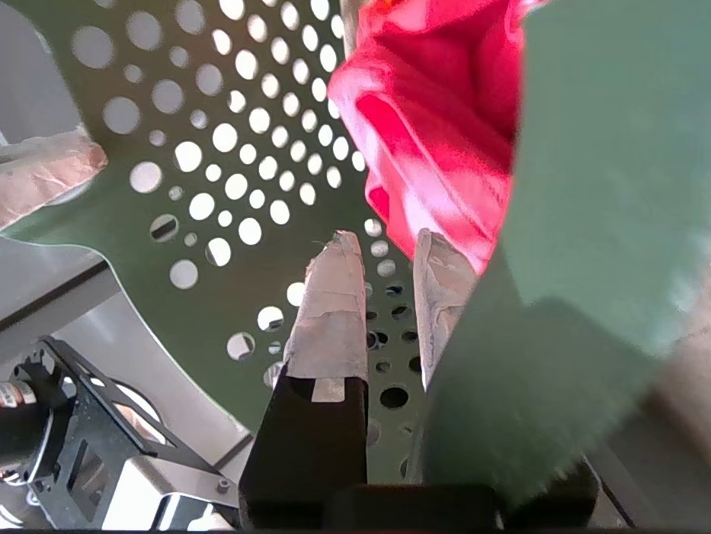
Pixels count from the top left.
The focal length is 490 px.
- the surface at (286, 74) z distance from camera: 294 mm.
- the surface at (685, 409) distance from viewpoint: 497 mm.
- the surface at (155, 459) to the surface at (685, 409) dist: 519 mm.
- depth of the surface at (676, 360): 474 mm.
